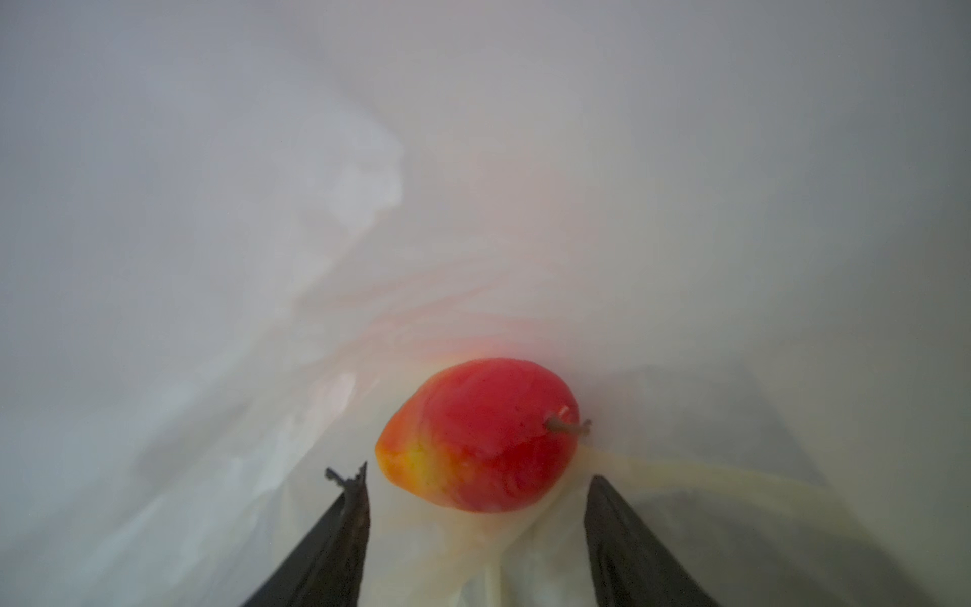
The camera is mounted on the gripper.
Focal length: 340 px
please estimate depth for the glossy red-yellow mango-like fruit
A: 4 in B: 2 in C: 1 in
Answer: A: 4 in
